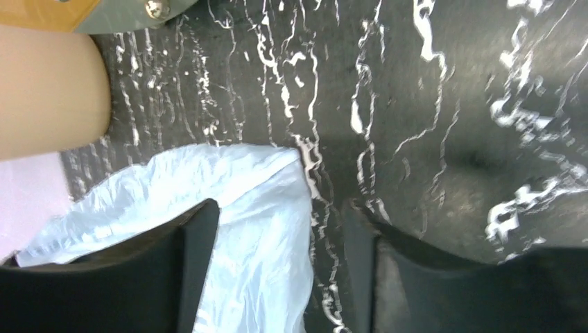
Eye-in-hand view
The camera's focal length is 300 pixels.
From the camera's viewpoint, the closer of the spot at (416, 33) and the spot at (352, 126) is the spot at (416, 33).
The distance between the lens and the spot at (538, 160) is 18.2 cm.
For the spot at (559, 200) versus the spot at (49, 211), the deeper object is the spot at (49, 211).
Measured from the camera, the farther of the spot at (428, 98) and the spot at (418, 251) is the spot at (428, 98).
Taking depth into account, the spot at (538, 160) and the spot at (49, 211) are 93.7 cm apart.
The distance from the spot at (559, 200) to the spot at (418, 251) is 16.1 cm.
